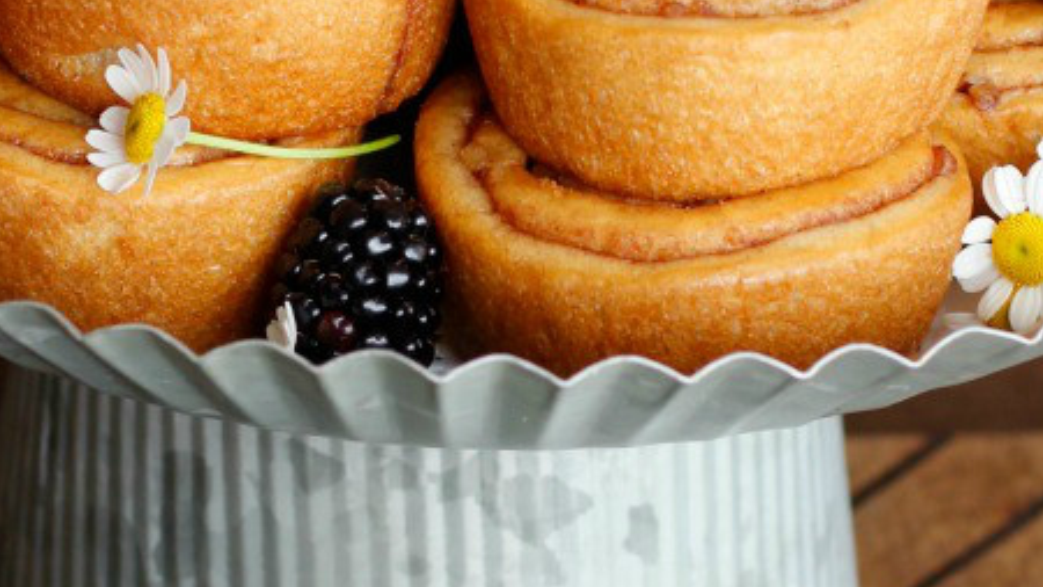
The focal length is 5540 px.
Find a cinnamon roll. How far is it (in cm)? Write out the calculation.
Location: (684, 256)
Edge pixels: (441, 230), (949, 274)
Size in pixels = sqrt((949 - 441)**2 + (274 - 230)**2) = 510 px
Physical size ~ 6.0 cm
Distance from the camera = focal length * physical size / size in pixels = 5540 * 6.0 / 510 = 65.2 cm
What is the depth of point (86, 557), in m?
0.73
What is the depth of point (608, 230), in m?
0.66
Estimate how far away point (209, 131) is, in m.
0.67
